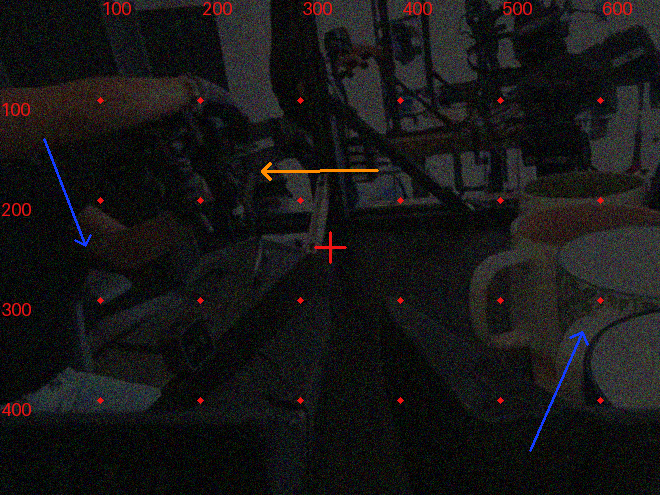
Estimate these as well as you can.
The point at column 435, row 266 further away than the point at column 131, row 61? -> no
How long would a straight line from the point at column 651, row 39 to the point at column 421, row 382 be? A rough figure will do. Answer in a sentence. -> The 3D distance between the point at column 651, row 39 and the point at column 421, row 382 comes to 56 cm.
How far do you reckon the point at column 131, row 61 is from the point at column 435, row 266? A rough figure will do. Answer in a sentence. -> The distance from the point at column 131, row 61 to the point at column 435, row 266 is 128 cm.
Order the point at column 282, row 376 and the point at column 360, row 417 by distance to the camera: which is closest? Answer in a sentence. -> Comparing the point at column 282, row 376 with the point at column 360, row 417, the nearer to the camera is the point at column 282, row 376.
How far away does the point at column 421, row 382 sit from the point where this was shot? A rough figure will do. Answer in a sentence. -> From the look of it, the point at column 421, row 382 is 8 cm from the camera.
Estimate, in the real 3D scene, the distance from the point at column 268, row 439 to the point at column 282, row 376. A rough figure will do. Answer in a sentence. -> The Euclidean distance from the point at column 268, row 439 to the point at column 282, row 376 measures 3 cm.
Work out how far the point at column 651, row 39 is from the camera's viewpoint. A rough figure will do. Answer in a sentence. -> The point at column 651, row 39 is at a depth of 47 cm.
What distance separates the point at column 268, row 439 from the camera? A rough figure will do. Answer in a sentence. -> The z-distance from the camera to the point at column 268, row 439 is 4 cm.
